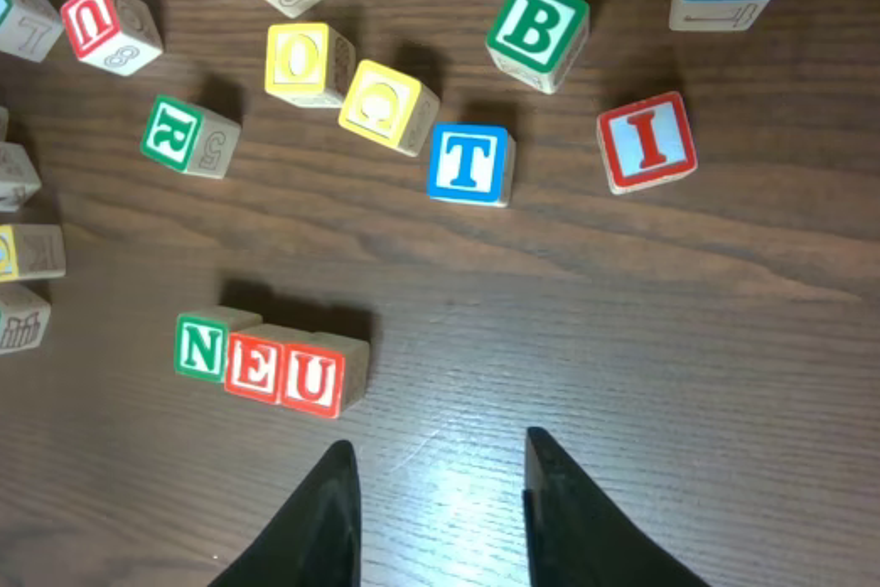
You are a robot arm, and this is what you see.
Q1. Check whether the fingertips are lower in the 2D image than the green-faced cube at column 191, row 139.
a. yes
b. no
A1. a. yes

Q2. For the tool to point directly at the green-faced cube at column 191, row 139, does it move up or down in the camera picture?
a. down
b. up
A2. b. up

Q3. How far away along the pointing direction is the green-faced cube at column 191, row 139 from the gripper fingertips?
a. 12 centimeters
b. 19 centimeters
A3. b. 19 centimeters

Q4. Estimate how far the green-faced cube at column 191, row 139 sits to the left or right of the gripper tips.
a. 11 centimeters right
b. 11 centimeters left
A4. b. 11 centimeters left

